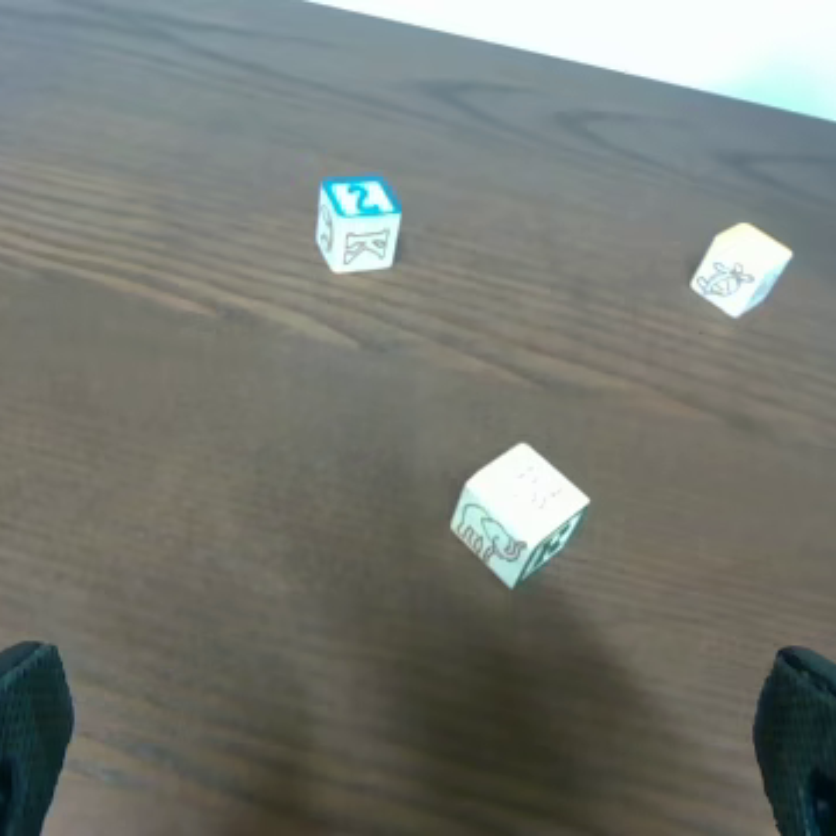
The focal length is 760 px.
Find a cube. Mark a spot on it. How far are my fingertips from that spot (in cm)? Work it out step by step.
Where the fingertips would meet: at (399, 686), depth: about 9.5 cm
Cube: at (519, 514), depth: about 23.4 cm
Forward = object depth - fingertip depth = 23.4 - 9.5 = 13.9 cm
Right of the fingertips: about 3.5 cm
Down from the fingertips: about -0.4 cm
Straight-line distance = sqrt(forward^2 + right^2 + down^2) = sqrt(13.9^2 + 3.5^2 + (-0.4)^2) = 14.3 cm
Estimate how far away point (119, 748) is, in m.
0.20
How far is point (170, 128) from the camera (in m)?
0.40
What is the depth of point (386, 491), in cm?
26.9
